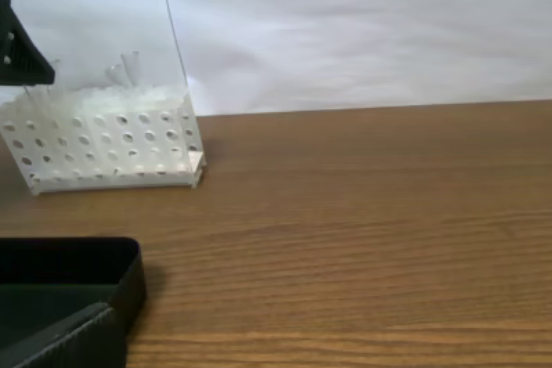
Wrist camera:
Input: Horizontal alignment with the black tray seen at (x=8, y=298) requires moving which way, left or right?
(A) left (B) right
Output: A
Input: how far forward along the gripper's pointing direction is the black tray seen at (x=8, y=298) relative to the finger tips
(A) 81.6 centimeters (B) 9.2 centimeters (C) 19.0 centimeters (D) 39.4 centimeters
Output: C
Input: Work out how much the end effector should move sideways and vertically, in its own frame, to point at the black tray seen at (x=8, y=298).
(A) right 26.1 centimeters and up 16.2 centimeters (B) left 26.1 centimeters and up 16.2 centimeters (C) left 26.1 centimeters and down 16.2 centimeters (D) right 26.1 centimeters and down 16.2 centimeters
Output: C
